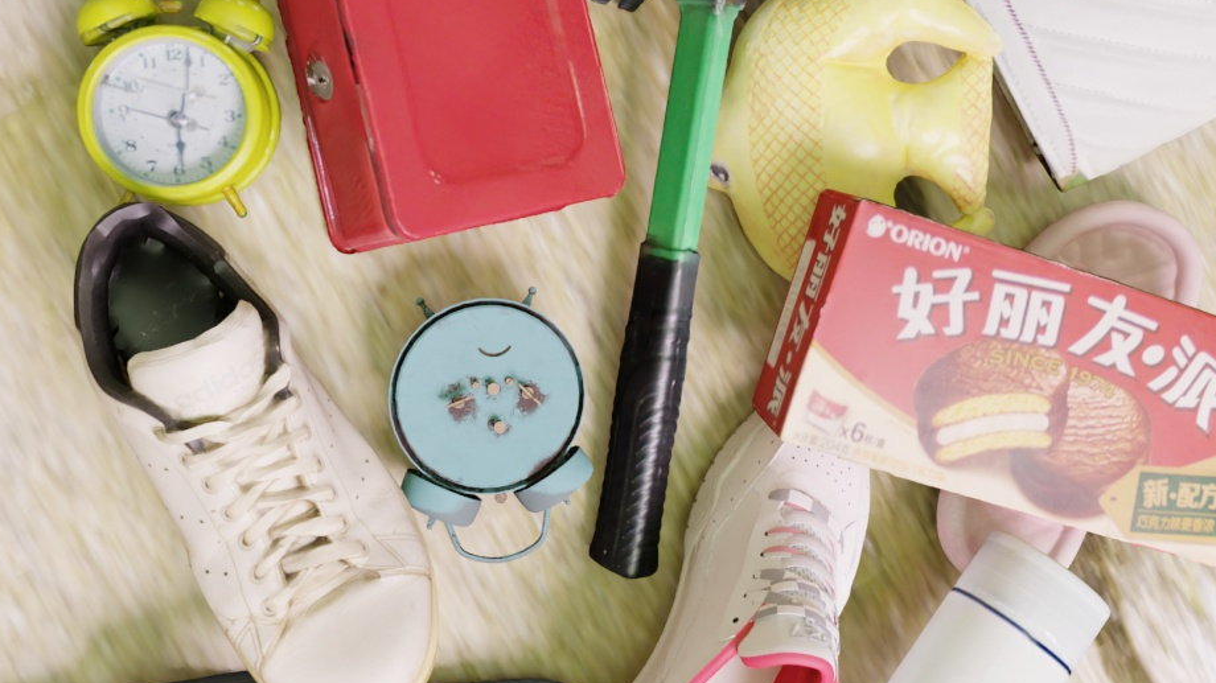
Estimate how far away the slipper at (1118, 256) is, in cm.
63.5
